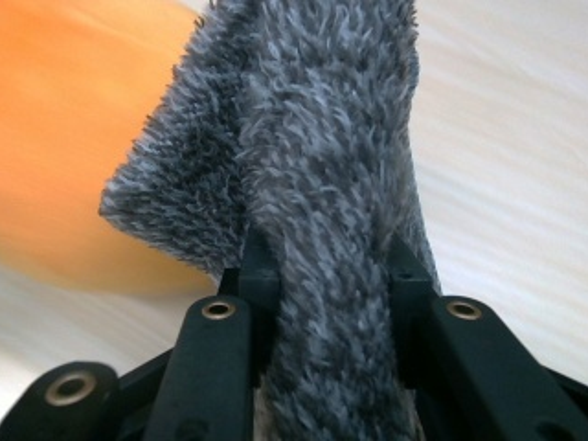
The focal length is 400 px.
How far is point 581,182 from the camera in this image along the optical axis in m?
0.231

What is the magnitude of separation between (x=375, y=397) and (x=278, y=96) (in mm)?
63

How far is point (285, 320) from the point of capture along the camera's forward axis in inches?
3.07

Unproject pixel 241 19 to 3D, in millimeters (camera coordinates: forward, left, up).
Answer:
(87, 12, 44)

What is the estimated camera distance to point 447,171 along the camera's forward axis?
0.228 m

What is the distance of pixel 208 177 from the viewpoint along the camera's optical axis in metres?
0.109

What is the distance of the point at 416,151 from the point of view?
0.764 feet

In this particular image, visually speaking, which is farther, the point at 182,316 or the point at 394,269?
the point at 182,316

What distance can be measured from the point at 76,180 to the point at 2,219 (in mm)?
39

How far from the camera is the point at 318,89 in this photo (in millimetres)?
82

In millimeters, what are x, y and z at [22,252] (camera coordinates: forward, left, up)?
(190, 132, -16)

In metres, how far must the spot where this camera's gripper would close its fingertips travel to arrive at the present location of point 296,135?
0.039

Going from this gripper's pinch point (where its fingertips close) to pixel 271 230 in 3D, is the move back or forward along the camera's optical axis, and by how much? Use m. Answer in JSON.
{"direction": "back", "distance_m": 0.028}

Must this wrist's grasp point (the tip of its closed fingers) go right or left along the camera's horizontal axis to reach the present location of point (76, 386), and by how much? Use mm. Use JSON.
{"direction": "left", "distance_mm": 38}

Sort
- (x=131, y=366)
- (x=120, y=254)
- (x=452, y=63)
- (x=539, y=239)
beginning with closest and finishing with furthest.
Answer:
1. (x=131, y=366)
2. (x=120, y=254)
3. (x=539, y=239)
4. (x=452, y=63)

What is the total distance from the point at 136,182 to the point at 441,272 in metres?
0.153

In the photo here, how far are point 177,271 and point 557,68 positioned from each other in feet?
0.905

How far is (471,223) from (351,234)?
0.159m

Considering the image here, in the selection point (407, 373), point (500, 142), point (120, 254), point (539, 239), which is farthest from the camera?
point (500, 142)

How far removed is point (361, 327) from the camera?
0.249 ft

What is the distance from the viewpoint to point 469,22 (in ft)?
0.932

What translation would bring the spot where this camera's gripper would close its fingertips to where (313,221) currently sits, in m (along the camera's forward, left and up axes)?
(-0.032, 0.002, 0.006)

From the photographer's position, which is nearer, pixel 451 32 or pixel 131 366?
pixel 131 366

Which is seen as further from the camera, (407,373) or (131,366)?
(131,366)

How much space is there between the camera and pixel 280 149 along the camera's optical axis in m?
0.083

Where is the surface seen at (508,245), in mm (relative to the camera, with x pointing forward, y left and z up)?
(211, -111, -13)

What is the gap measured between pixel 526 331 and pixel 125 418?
0.191 m
